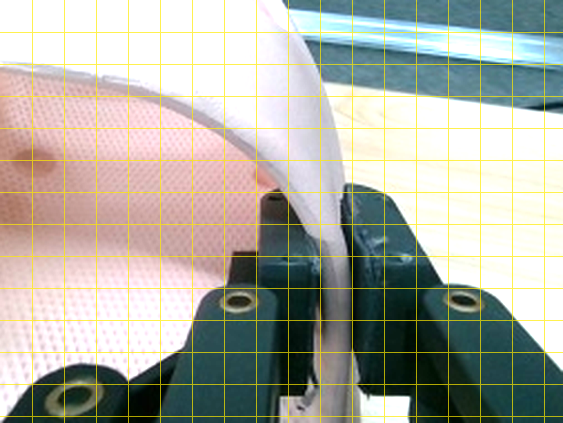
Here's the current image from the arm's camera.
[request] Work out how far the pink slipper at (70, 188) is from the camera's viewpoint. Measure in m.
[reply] Roughly 0.168 m.
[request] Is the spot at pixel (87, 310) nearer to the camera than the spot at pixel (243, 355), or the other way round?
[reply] The spot at pixel (243, 355).
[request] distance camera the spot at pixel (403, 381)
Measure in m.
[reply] Roughly 0.081 m.
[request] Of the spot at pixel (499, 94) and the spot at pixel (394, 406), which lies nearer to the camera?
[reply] The spot at pixel (394, 406).
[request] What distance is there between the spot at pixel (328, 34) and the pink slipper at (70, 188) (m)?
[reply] Roughly 1.157 m.
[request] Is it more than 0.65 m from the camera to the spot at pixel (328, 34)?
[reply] Yep.
